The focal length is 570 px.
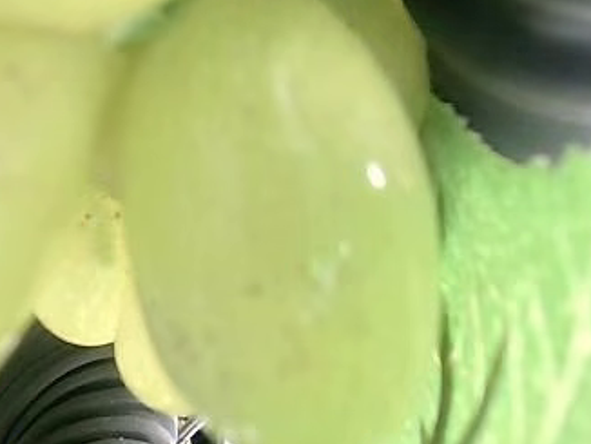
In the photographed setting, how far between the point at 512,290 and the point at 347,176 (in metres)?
0.03

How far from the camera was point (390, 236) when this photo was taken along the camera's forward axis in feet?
0.22

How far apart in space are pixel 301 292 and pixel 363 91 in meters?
0.02

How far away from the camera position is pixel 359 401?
7.4cm

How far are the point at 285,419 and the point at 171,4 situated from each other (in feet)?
0.17

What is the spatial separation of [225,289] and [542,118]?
43 mm

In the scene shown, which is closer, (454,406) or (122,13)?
(122,13)

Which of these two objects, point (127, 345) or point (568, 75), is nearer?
point (568, 75)

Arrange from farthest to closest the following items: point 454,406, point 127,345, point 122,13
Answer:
point 127,345
point 454,406
point 122,13

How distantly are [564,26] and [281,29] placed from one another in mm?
31

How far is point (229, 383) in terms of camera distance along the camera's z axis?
7.2cm

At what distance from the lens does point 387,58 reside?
6.8 centimetres

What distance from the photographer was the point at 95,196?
0.236 feet

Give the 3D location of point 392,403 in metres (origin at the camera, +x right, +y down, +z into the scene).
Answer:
(0.012, 0.023, 0.076)

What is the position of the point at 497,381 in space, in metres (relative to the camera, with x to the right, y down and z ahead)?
(0.027, 0.021, 0.078)

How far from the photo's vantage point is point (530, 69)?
0.210 feet

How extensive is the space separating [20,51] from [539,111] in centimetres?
5.8

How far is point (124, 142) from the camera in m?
0.07

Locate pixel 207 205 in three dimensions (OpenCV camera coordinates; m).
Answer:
(-0.010, -0.002, 0.065)

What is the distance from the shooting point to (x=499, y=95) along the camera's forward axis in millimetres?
68

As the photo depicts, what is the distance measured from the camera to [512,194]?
7.5cm

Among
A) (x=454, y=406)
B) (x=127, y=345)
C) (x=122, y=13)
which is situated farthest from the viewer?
(x=127, y=345)

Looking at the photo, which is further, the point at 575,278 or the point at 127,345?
the point at 127,345
